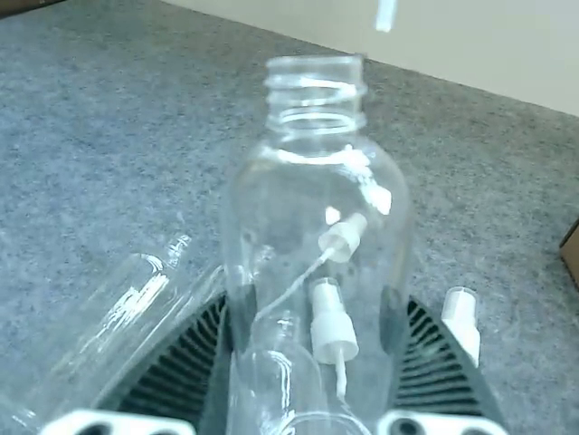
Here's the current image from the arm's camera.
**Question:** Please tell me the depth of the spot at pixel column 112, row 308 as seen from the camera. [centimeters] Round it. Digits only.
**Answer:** 23

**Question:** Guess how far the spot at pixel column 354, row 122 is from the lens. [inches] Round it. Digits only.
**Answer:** 14

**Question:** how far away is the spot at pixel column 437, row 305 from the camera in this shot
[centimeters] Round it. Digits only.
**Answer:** 23

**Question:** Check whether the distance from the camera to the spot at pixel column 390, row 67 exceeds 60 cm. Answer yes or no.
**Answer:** No

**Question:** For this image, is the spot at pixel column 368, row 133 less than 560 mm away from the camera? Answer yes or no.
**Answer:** Yes

